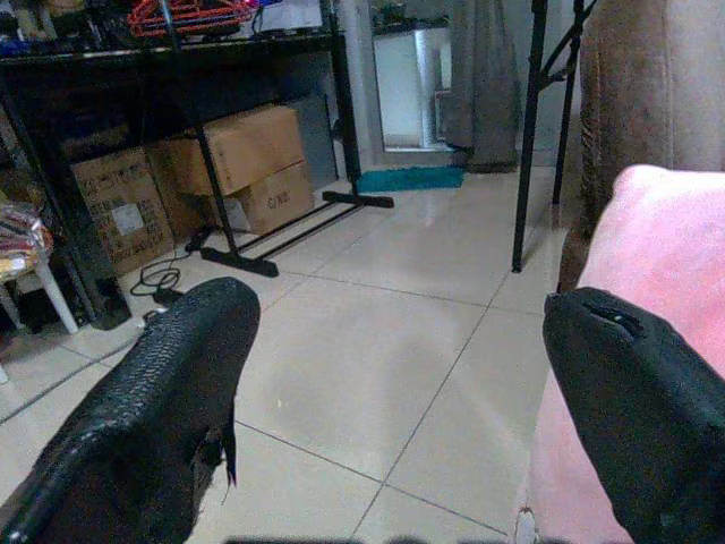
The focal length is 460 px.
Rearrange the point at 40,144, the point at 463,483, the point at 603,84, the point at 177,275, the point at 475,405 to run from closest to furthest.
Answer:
1. the point at 603,84
2. the point at 463,483
3. the point at 475,405
4. the point at 40,144
5. the point at 177,275

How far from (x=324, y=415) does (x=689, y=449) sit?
34.12 inches

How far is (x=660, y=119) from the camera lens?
517 mm

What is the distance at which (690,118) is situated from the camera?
0.53m

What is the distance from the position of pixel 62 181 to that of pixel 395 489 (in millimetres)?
1047

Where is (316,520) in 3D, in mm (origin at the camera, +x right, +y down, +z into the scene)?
(-81, 379, 700)

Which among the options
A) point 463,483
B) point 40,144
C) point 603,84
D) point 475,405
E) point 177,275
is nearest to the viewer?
point 603,84

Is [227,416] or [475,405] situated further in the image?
[475,405]

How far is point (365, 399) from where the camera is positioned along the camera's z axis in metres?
0.91

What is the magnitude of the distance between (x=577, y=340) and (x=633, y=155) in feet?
1.76

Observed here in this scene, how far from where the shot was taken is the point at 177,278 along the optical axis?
57.63 inches

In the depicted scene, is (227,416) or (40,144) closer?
(227,416)

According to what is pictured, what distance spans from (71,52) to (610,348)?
136.4 centimetres

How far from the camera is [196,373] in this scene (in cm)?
7.0

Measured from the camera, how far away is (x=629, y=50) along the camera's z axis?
529mm

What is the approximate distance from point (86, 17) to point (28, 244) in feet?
2.36

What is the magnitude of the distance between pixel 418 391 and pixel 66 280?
0.99 m

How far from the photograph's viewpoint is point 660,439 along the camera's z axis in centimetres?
6.7

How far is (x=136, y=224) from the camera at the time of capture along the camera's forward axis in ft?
5.10

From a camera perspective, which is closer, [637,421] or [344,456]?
[637,421]

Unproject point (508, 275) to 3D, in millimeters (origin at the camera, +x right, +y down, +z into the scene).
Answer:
(373, 12, 1252)

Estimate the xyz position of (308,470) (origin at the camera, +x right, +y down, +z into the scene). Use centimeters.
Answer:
(-10.4, 33.7, 78.1)

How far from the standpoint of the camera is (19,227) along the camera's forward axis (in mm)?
1071
